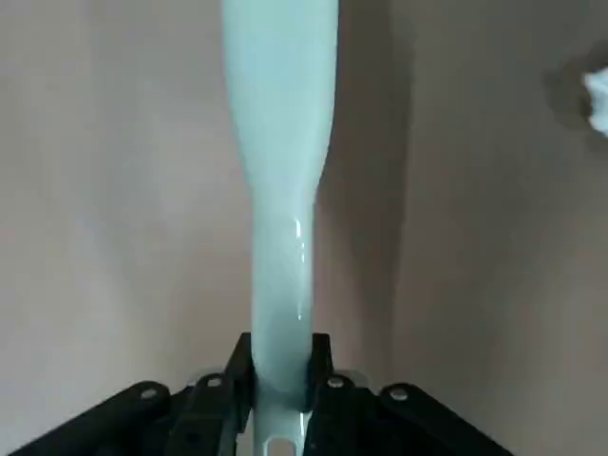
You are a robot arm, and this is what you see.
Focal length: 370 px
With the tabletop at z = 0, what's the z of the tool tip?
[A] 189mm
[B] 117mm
B
